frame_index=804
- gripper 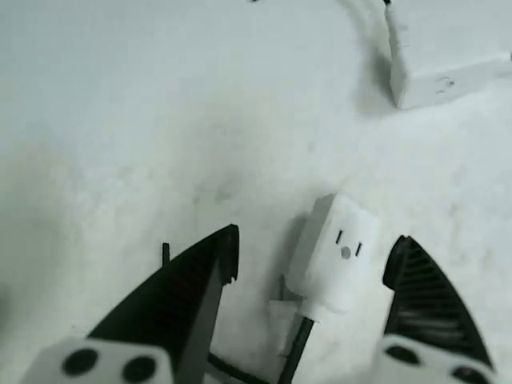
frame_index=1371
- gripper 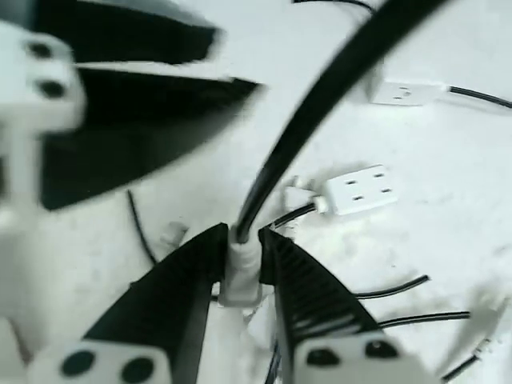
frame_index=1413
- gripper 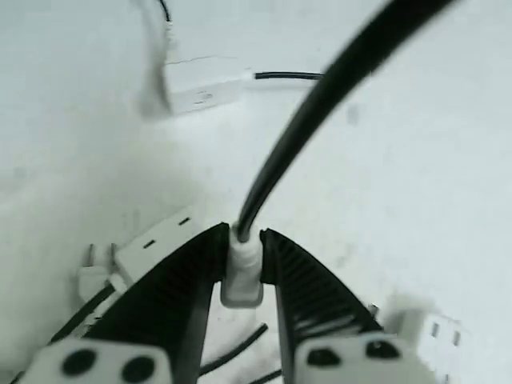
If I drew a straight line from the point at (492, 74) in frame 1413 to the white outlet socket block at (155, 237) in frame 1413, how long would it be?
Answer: ~10.1 in
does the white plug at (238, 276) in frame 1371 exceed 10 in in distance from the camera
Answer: no
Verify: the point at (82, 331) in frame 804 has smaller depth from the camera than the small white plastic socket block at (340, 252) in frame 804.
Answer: no
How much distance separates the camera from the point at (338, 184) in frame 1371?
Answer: ~10.0 in
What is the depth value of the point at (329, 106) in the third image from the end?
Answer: ~9.0 in
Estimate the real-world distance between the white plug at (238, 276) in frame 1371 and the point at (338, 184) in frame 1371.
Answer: ~5.9 in
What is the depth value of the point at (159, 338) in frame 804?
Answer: ~3.2 in
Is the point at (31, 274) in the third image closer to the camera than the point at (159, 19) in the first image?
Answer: yes
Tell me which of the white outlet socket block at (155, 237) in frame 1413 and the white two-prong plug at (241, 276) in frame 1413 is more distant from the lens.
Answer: the white outlet socket block
